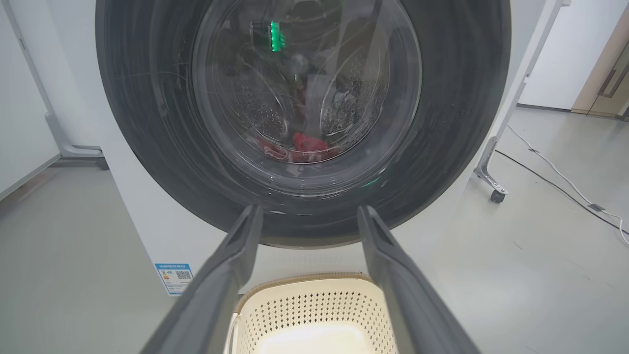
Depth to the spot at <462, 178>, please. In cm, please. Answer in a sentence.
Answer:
The spot at <462, 178> appears at a camera distance of 40.1 centimeters.
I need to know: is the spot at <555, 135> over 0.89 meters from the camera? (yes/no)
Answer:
Yes
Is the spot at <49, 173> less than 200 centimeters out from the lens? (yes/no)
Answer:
Yes
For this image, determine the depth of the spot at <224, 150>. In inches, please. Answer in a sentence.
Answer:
From the viewpoint of this photo, the spot at <224, 150> is 13.8 inches away.
